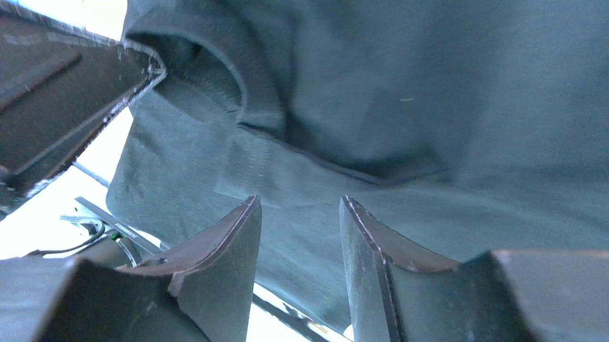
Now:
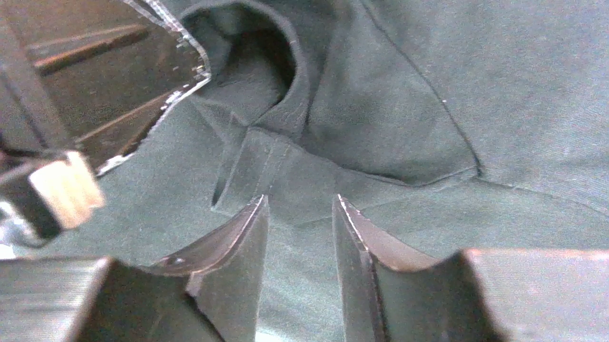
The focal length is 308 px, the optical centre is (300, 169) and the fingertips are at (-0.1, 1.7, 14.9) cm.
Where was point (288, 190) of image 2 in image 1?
[277, 179]
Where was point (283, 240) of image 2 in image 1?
[284, 216]
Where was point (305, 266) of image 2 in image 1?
[306, 241]
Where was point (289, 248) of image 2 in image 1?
[292, 224]
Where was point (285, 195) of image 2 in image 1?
[276, 183]
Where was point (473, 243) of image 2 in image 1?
[459, 237]
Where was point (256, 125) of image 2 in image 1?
[238, 124]
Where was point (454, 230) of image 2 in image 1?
[440, 225]
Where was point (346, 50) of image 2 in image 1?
[307, 53]
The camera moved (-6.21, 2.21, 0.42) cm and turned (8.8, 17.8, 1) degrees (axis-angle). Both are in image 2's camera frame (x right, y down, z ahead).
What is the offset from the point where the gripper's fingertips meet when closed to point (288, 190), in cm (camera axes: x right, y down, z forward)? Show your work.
In image 1: (277, 179)
Lens distortion: small
With the camera's turn undone = (277, 179) rotated by (-8.8, -17.8, -1) degrees = (174, 231)
Parallax in x = 174 − 288 = -114 px
Pixels from centre = 174 − 300 = -126 px
Depth = (focal length × move right − pixels from centre × move ahead) ÷ parallax = (308 × (-6.21) − (-126) × 0.42) ÷ (-114) = (-1912.68 − (-52.92)) ÷ (-114) = -1859.76 ÷ (-114) = 16.3 cm
Right of the camera = (x − centre x) × depth ÷ focal length = (288 − 300) × 16.3 ÷ 308 = -0.6 cm
Down from the camera = (y − centre y) × depth ÷ focal length = (190 − 169) × 16.3 ÷ 308 = 1.1 cm
Offset = (right, down, depth) − fingertips = (-0.6, 1.1, 16.3) − (-0.1, 1.7, 14.9) = (-0.5, -0.6, 1.4) cm
Between the fingers? maybe
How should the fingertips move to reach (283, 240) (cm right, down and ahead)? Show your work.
In image 1: (284, 216)
Lens distortion: small
With the camera's turn undone = (284, 216) rotated by (-8.8, -17.8, -1) degrees = (182, 273)
Parallax in x = 182 − 283 = -101 px
Pixels from centre = 182 − 300 = -118 px
Depth = (focal length × move right − pixels from centre × move ahead) ÷ parallax = (308 × (-6.21) − (-118) × 0.42) ÷ (-101) = (-1912.68 − (-49.56)) ÷ (-101) = -1863.12 ÷ (-101) = 18.4 cm
Right of the camera = (x − centre x) × depth ÷ focal length = (283 − 300) × 18.4 ÷ 308 = -1.0 cm
Down from the camera = (y − centre y) × depth ÷ focal length = (240 − 169) × 18.4 ÷ 308 = 4.2 cm
Offset = (right, down, depth) − fingertips = (-1.0, 4.2, 18.4) − (-0.1, 1.7, 14.9) = (-0.9, 2.5, 3.5) cm
Between the fingers? no
